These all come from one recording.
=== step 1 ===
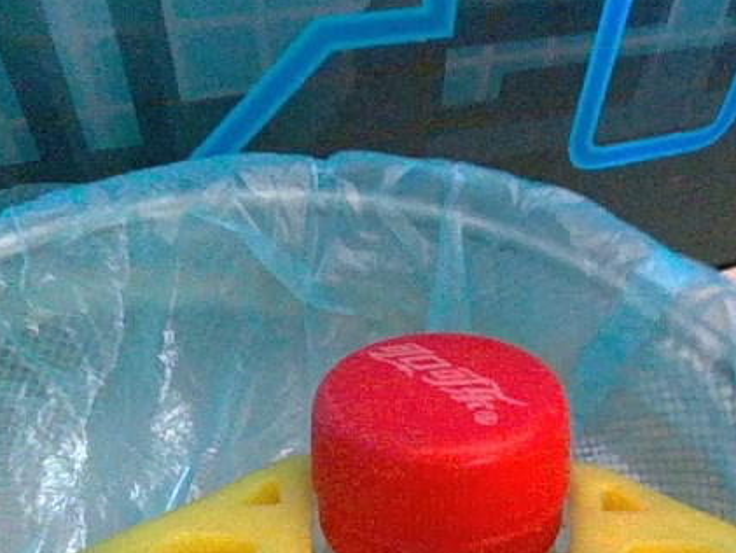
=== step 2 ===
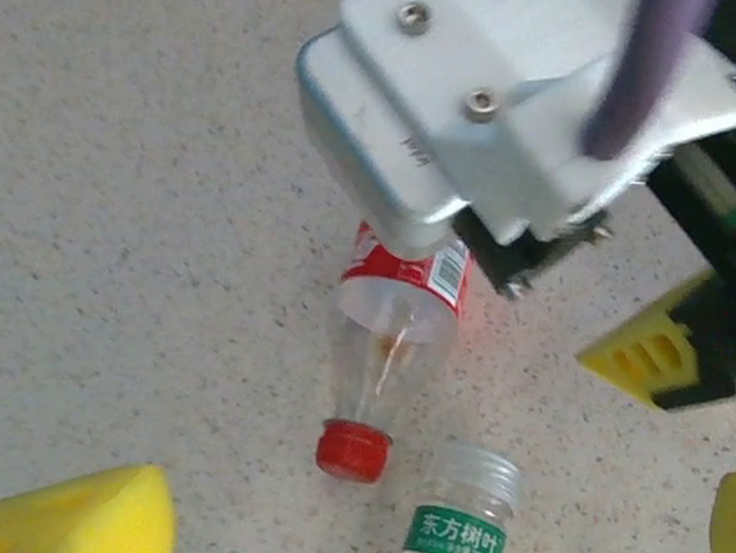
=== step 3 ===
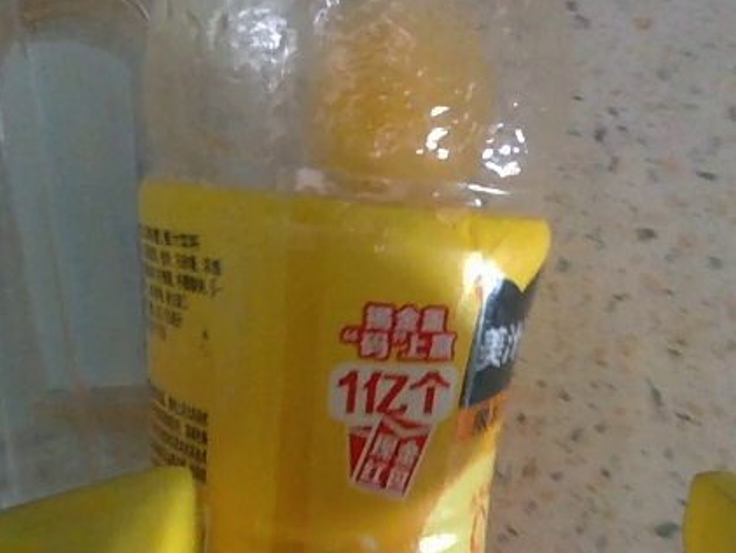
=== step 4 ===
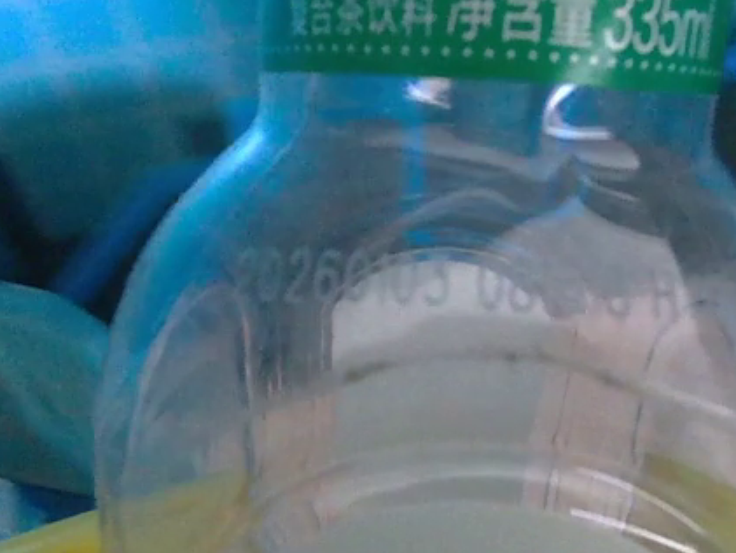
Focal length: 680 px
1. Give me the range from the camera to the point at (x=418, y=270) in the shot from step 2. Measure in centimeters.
~30.9 cm
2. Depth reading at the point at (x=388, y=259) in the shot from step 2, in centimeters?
~31.1 cm
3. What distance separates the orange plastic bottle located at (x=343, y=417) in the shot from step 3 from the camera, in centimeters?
~8.5 cm
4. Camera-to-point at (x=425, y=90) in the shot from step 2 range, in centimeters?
~11.3 cm
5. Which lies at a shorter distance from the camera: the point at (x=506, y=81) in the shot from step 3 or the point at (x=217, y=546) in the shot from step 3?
The point at (x=217, y=546) in the shot from step 3
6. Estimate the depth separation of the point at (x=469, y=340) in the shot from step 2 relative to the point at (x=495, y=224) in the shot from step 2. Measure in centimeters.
~25.2 cm
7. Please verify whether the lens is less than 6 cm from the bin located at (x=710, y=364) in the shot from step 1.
No
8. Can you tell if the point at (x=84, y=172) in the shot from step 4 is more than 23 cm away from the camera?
Yes
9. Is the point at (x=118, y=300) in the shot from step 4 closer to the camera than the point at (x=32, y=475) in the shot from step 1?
No
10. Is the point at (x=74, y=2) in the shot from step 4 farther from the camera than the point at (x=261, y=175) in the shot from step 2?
No
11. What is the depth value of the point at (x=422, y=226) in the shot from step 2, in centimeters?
~11.3 cm
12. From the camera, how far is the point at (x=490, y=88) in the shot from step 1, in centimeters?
~35.8 cm
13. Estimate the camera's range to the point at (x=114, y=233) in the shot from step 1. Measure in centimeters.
~17.8 cm
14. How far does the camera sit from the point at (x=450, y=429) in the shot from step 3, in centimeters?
~9.0 cm
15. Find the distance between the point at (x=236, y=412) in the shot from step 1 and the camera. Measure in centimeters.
~22.7 cm
